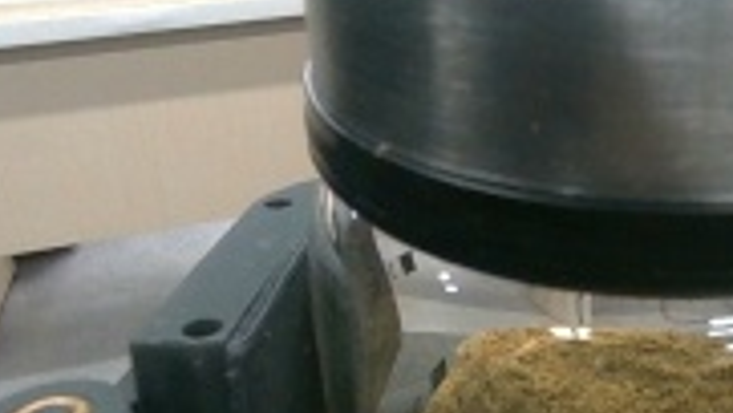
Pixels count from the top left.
Input: distance camera the point at (208,200)
Output: 1.52 m
Input: What's the distance between the point at (236,168) and the point at (208,200)?
Output: 0.07 m
Input: What is the Euclidean distance between the point at (180,135) and the point at (253,261)?
Output: 1.41 m
Input: Depth of the point at (253,261) from the viewer?
Output: 0.09 m
Input: the depth at the point at (180,135)?
Output: 1.46 m
Input: the depth at the point at (164,50)?
Output: 1.40 m
Input: need distance the point at (123,107) to the point at (164,50)
Output: 0.11 m
